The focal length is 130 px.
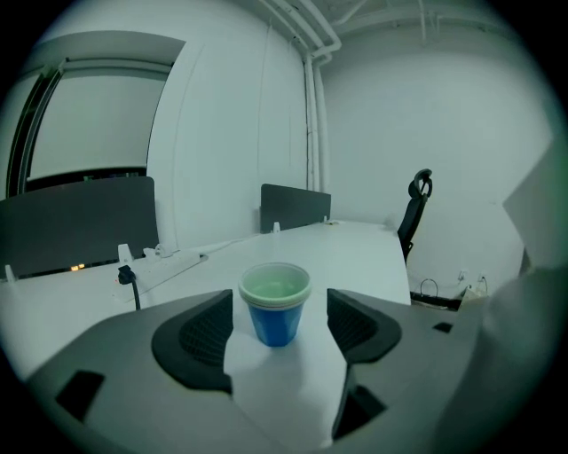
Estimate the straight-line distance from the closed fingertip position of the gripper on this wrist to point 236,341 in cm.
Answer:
10.5

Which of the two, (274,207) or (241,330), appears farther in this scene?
(274,207)

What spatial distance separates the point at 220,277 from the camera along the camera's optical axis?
268 mm

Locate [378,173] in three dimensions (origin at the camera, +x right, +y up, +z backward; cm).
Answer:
(86.7, 48.3, -103.4)

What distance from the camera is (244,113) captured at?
59.8 cm

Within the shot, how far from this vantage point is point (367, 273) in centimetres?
27.7

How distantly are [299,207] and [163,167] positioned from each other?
28.65 inches

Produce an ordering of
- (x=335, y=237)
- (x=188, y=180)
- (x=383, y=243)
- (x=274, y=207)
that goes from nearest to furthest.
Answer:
(x=188, y=180) < (x=383, y=243) < (x=335, y=237) < (x=274, y=207)

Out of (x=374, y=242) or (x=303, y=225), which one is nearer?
(x=374, y=242)

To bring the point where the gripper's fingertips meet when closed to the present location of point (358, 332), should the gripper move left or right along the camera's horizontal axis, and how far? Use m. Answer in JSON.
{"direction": "right", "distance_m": 0.029}

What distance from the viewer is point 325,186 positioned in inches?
47.82

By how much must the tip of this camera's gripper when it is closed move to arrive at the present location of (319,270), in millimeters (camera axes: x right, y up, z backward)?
(78, -53, -201)

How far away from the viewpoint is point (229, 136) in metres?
0.56

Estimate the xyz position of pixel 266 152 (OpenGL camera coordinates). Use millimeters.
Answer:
(-103, 446, -756)

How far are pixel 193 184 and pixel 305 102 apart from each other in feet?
4.25

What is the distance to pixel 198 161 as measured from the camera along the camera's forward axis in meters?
0.48

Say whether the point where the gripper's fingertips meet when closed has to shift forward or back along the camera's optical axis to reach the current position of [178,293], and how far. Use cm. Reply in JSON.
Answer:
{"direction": "forward", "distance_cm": 8.4}

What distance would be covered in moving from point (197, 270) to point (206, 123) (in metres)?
0.61

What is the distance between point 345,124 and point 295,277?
1596 millimetres

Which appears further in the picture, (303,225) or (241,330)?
(303,225)

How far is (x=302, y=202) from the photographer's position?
0.86m

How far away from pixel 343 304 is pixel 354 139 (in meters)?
1.51

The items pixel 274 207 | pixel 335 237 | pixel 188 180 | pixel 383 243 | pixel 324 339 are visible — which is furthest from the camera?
pixel 274 207

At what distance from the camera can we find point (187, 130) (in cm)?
41.5

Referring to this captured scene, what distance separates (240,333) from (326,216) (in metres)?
1.13

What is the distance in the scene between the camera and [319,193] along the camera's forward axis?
1.01 m

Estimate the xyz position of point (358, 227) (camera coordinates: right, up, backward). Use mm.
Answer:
(545, -11, -910)
